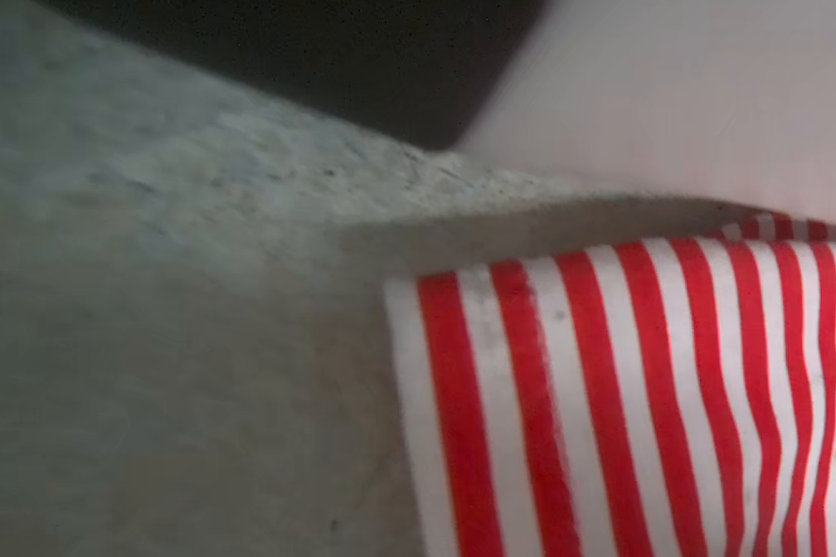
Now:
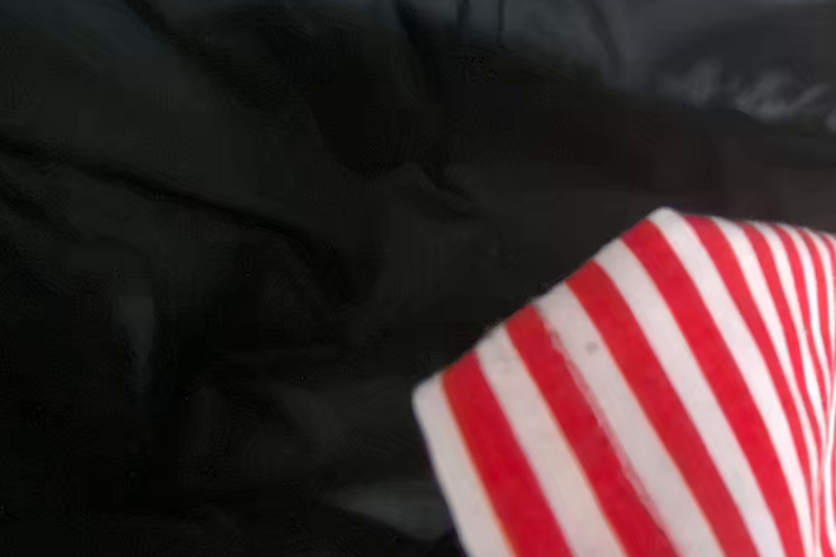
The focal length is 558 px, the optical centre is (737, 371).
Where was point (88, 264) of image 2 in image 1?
out of view
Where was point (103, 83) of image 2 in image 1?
out of view
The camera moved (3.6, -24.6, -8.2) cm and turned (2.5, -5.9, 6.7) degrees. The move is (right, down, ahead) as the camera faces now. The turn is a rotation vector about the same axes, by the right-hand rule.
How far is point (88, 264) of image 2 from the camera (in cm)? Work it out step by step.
In image 1: out of view, so can't triangulate
Depth by eye ≈ 8.6 cm
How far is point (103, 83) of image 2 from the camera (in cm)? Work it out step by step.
In image 1: out of view, so can't triangulate
Depth by eye ≈ 8.5 cm
